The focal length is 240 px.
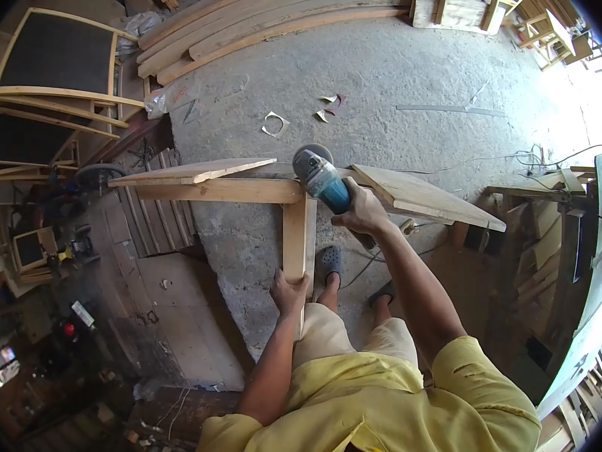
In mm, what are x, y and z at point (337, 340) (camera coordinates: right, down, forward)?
(105, 328, 612)

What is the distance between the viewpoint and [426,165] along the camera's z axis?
3.487 feet

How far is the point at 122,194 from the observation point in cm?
148.2

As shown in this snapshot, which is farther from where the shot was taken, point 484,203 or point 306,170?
point 484,203

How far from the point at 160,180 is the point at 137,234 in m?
1.531

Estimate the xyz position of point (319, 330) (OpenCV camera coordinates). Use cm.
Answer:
(5.7, 30.5, 64.1)

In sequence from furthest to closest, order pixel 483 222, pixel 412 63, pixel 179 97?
pixel 179 97 → pixel 412 63 → pixel 483 222

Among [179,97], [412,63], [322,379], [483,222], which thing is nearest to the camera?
[483,222]

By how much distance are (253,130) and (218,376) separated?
2.082 meters

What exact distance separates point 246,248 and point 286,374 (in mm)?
899

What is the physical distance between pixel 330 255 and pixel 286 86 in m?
0.917

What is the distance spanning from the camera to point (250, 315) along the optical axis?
1325 mm

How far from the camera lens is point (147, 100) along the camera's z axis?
42.23 inches

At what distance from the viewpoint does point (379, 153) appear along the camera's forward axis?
109.1 cm

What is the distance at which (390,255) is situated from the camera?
14.79 inches

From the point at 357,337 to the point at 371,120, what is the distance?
1231mm

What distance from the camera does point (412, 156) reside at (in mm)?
1063

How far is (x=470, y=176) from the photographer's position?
40.61 inches

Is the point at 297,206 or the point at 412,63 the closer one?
the point at 297,206

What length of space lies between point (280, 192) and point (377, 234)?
0.209 meters

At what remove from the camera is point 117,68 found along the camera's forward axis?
1082 millimetres

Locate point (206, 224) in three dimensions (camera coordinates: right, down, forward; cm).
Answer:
(-53.0, -1.1, 123.9)
